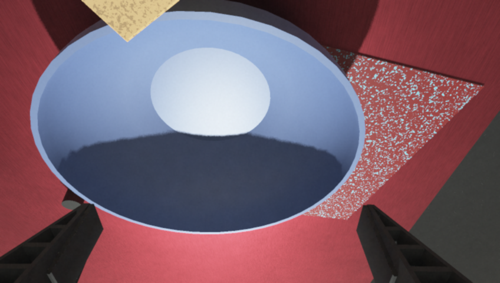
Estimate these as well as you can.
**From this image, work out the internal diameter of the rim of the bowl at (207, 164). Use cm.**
22 cm

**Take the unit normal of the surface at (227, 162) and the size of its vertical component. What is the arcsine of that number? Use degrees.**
54°

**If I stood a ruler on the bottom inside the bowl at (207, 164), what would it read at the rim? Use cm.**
7 cm

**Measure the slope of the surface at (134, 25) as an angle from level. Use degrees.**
0°

